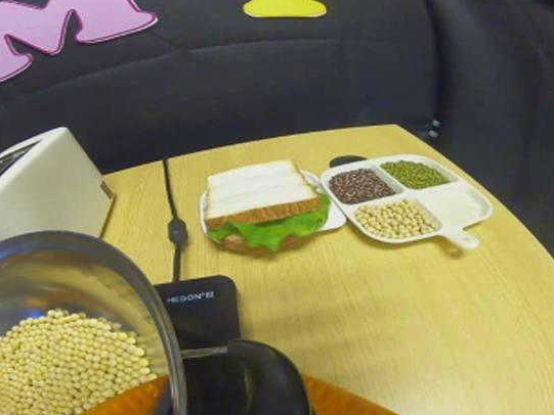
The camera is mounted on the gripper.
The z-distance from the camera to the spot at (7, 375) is 0.121 m.
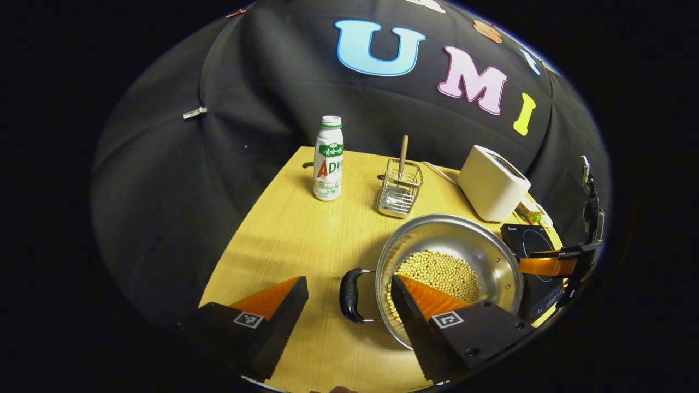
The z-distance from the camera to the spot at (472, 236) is 0.278 m.
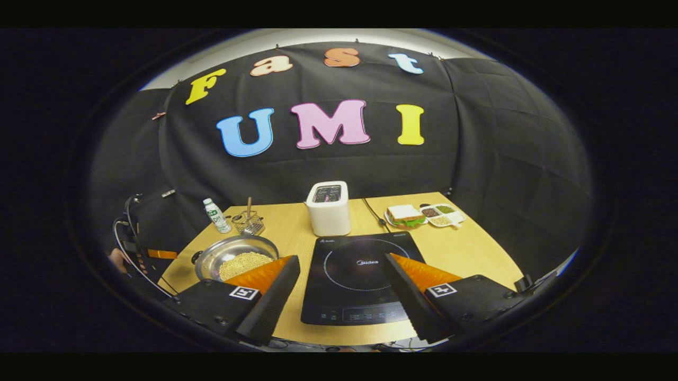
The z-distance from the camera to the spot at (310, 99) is 0.629 m.
